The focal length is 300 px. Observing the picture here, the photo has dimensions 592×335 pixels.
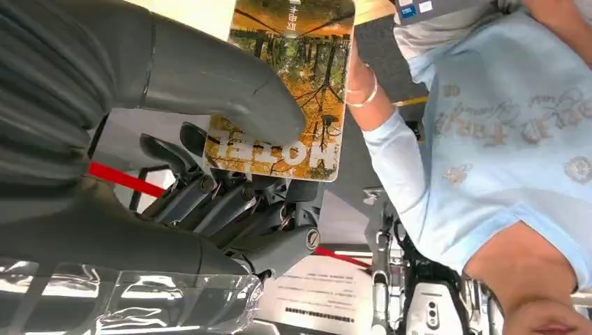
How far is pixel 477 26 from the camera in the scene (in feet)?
2.081

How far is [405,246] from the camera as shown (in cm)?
183.0

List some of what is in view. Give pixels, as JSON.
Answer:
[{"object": "card", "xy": [293, 91]}]

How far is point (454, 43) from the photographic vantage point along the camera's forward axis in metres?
0.665

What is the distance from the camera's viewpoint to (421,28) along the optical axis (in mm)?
669
